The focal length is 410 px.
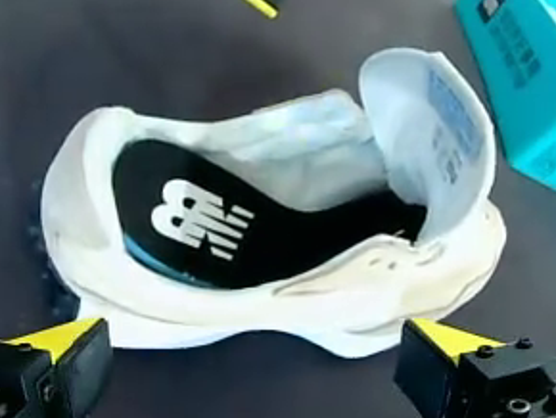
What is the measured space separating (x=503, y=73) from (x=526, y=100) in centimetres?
6.8

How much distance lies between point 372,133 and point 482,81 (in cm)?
39.3

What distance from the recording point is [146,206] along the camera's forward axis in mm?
145

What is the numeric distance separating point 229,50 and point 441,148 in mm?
241

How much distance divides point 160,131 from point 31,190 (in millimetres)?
117

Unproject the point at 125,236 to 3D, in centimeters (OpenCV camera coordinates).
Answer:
(-5.2, 1.0, 13.2)

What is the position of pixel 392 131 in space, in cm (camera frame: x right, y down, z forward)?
(5.0, -3.3, 16.9)

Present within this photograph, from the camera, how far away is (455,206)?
0.459ft

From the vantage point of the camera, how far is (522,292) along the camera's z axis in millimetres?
313

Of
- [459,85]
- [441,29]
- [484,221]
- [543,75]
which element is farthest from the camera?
[441,29]

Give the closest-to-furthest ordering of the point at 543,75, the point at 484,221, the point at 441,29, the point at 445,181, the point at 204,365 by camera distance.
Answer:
1. the point at 445,181
2. the point at 204,365
3. the point at 484,221
4. the point at 543,75
5. the point at 441,29

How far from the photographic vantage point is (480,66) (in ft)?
1.58

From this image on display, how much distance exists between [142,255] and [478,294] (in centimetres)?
26.8

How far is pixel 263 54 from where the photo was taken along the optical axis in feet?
1.12

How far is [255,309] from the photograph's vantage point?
14.9 centimetres

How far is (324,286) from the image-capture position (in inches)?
5.73

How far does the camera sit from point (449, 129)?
0.455 ft

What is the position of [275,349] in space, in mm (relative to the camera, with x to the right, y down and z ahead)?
(-1, 82, 224)

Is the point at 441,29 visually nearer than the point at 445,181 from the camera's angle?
No

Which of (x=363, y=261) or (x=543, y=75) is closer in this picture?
(x=363, y=261)

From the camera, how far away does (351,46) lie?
397mm

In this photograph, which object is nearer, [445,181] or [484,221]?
[445,181]

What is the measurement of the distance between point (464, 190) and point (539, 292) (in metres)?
0.28
